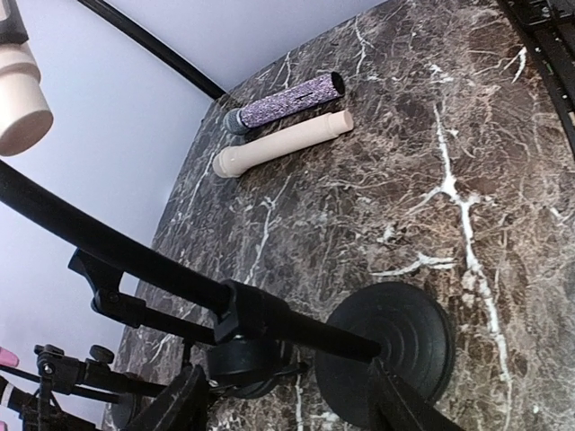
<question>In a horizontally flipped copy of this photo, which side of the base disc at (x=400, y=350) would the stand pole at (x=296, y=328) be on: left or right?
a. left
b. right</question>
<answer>b</answer>
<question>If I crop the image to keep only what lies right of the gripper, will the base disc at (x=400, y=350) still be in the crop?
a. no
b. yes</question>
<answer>b</answer>
